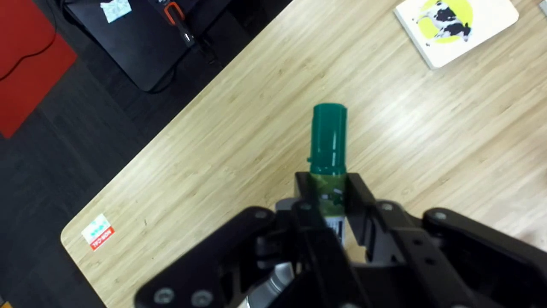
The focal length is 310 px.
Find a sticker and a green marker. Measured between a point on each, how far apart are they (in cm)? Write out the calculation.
Sticker: at (97, 232), depth: about 48.4 cm
Green marker: at (329, 123), depth: about 15.9 cm
Offset across the image: about 32.9 cm
Depth offset = 48.4 - 15.9 = 32.5 cm
Total distance = sqrt(offset across the image^2 + depth offset^2) = sqrt(32.9^2 + 32.5^2) = 46.2 cm
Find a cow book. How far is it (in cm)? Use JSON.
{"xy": [447, 25], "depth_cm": 36.6}
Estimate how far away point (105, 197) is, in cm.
48.0
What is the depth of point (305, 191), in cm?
14.2
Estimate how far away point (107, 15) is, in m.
0.652
